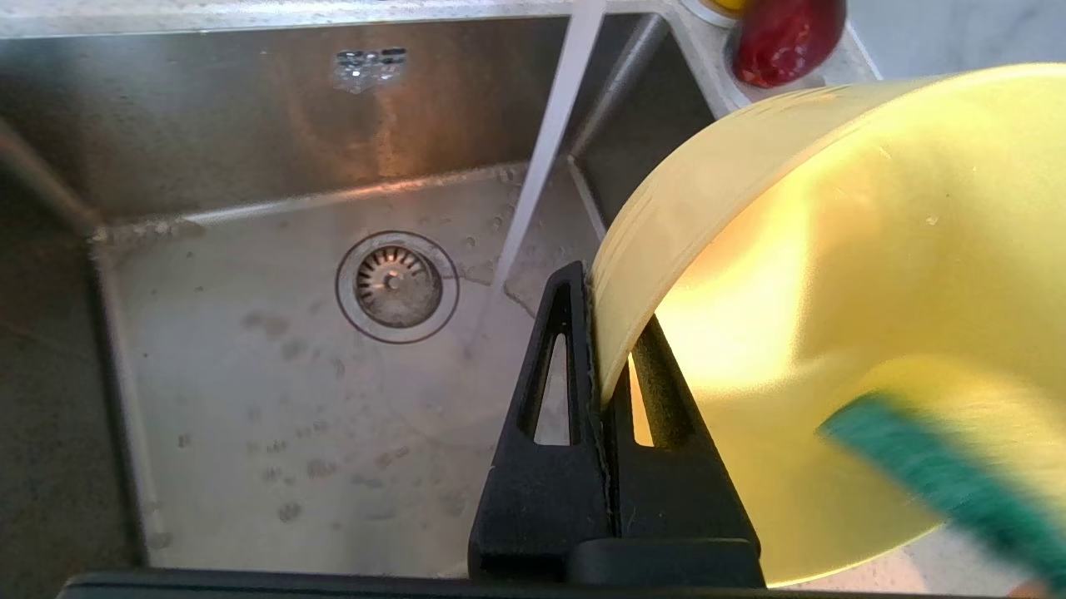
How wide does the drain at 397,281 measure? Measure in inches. About 4.6 inches across.
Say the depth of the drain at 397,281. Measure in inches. The camera is 21.7 inches from the drain at 397,281.
